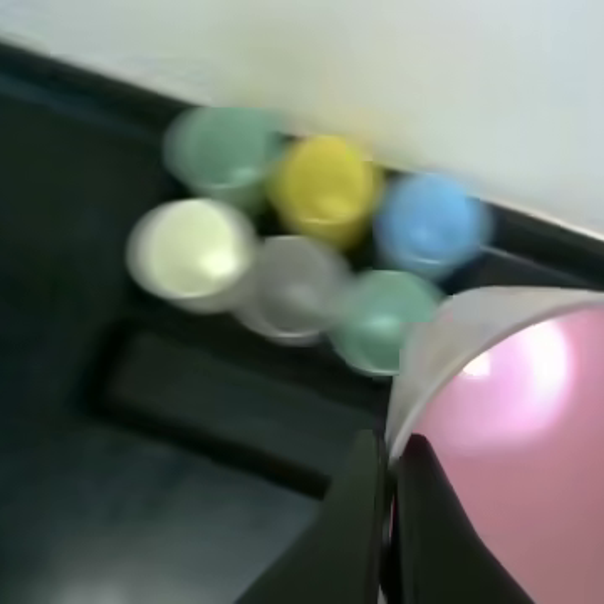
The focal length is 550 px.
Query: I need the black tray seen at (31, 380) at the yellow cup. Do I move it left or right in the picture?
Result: Right.
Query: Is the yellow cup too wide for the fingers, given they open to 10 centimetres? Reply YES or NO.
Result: NO.
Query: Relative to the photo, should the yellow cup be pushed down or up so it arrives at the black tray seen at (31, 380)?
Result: Down.
